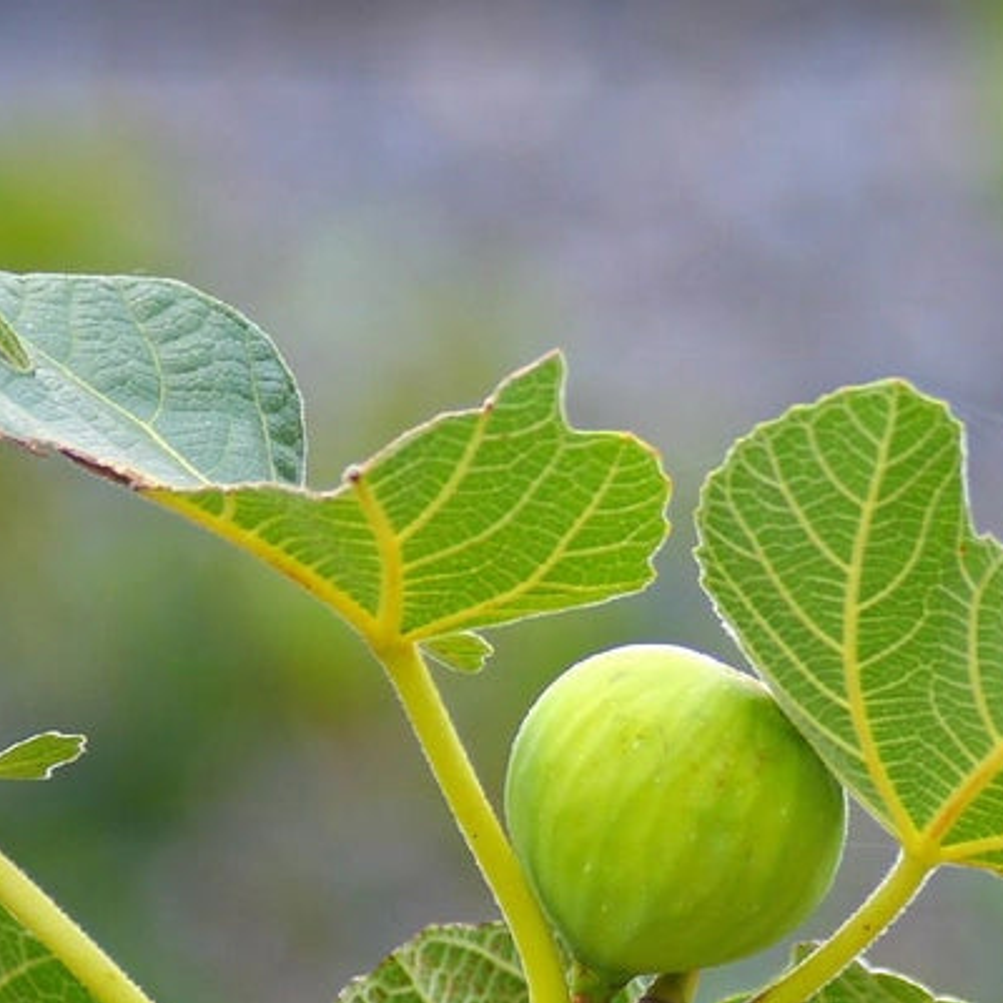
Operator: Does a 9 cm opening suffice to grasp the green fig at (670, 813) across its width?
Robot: Yes.
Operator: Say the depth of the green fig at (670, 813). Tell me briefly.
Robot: I'd estimate 43.2 cm.
